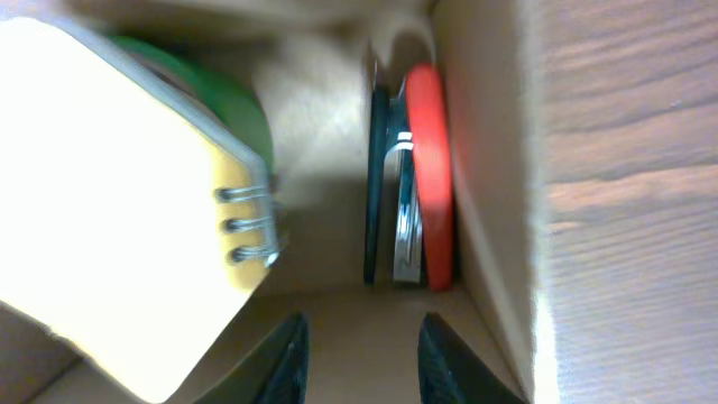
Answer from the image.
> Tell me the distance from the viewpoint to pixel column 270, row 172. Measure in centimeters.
17.8
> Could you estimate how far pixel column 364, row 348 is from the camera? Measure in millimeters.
149
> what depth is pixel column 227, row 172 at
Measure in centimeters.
9.3
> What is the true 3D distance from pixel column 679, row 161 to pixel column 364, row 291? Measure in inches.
6.6
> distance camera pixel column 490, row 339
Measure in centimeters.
13.4
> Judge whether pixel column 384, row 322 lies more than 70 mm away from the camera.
Yes.
